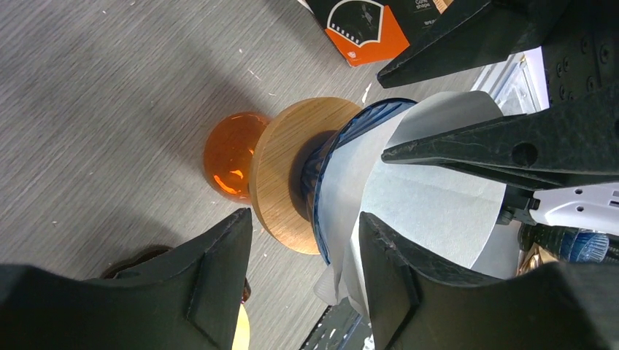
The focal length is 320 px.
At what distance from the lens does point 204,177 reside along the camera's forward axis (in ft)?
0.974

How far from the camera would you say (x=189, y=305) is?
0.233ft

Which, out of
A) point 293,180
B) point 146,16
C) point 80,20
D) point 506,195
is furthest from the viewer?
point 506,195

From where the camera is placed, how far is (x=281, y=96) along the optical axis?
32.7cm

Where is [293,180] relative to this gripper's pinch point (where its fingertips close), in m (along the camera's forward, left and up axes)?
(0.034, 0.007, 0.016)

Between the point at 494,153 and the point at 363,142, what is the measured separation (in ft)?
0.157

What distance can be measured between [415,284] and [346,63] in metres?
0.335

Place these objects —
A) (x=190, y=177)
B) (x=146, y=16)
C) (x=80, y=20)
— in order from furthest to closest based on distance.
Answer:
(x=190, y=177) > (x=146, y=16) > (x=80, y=20)

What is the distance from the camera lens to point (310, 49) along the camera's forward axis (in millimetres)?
336

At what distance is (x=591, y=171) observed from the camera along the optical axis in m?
0.082

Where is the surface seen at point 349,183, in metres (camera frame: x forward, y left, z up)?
(0.126, -0.016, -0.003)

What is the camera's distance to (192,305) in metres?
0.072

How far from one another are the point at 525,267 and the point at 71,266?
828 mm

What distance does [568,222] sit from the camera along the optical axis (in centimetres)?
33.4

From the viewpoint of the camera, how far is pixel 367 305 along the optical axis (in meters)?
0.122

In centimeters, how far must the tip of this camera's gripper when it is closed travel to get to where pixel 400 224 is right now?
5.4

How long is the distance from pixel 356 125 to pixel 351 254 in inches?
2.13

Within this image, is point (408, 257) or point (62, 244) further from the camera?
point (62, 244)

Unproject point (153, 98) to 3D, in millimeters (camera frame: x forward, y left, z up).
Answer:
(262, 130, 65)

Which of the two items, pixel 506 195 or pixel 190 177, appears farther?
pixel 506 195

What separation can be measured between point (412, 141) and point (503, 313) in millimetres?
109

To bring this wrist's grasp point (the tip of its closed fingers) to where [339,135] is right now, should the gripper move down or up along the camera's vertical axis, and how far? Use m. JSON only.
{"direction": "up", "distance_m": 0.036}

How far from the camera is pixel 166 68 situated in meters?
0.264

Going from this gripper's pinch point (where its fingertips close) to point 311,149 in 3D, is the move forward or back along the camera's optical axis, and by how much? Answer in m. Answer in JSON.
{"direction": "forward", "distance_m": 0.038}

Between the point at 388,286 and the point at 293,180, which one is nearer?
the point at 388,286

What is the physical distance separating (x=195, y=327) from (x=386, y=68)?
150 mm

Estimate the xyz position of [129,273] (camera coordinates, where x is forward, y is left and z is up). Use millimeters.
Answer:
(71, 41, -22)
